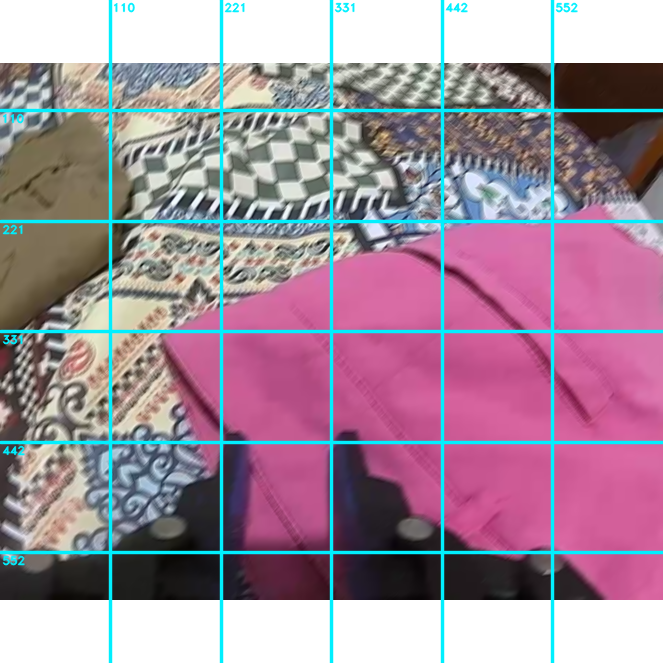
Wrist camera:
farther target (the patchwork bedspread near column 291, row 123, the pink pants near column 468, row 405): patchwork bedspread
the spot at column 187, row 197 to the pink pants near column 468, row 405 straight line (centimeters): 15.8
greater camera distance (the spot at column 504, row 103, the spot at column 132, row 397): spot at column 504, row 103
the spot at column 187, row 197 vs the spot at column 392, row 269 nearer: spot at column 392, row 269
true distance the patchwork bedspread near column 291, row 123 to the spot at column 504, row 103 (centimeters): 27.8
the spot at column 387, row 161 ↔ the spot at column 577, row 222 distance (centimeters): 14.4
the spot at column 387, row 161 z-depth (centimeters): 26.8
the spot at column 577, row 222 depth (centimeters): 27.2
